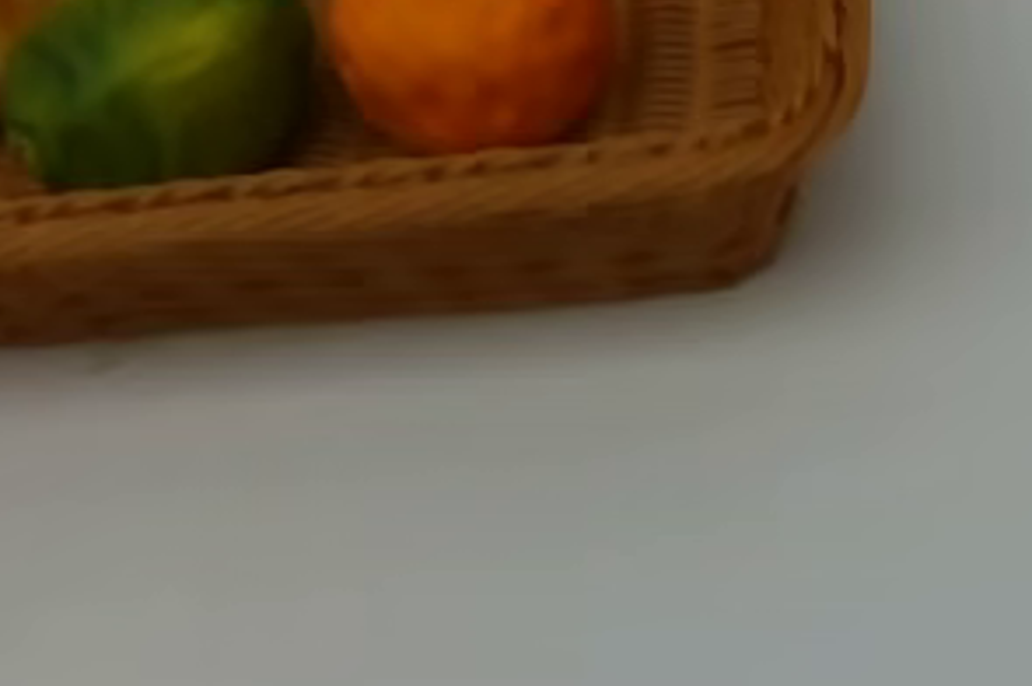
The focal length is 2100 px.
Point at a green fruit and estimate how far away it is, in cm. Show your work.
Location: (169, 68)
Endpoints: (8, 68), (313, 68)
Size in the image = 313 − 8 = 305 px
Real size ≈ 7.4 cm
Depth = focal length × real size ÷ size in the image = 2100 × 7.4 ÷ 305 = 51.0 cm
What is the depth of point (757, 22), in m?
0.596
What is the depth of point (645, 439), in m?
0.507
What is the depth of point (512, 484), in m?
0.502
